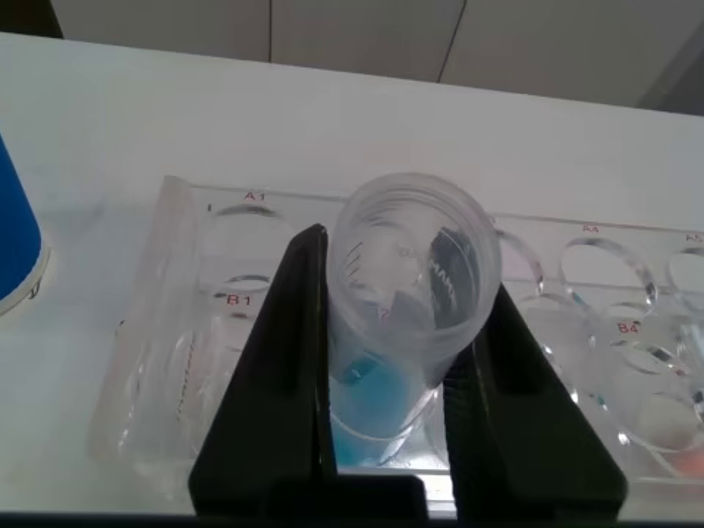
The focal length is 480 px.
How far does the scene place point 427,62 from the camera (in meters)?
1.088

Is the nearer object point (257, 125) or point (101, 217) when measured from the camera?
point (101, 217)

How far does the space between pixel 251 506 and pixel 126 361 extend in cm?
13.3

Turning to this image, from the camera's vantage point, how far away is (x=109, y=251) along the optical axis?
0.198 metres

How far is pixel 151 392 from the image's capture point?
0.558ft

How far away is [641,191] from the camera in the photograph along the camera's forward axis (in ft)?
0.892

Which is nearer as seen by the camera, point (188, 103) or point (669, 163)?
point (188, 103)

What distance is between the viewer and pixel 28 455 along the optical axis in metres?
0.152

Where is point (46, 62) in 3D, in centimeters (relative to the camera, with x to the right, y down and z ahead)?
(-17.2, -11.4, 25.7)

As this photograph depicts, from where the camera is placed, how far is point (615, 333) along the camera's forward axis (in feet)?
0.706

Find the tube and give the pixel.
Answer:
(376,399)

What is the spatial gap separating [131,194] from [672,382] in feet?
0.829

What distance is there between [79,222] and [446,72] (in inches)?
39.64

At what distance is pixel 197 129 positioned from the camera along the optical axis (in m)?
0.246

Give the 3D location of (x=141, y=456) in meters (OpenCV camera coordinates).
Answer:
(-0.072, 0.066, 0.158)

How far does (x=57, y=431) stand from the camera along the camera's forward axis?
15.7 centimetres

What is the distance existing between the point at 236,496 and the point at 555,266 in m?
0.207
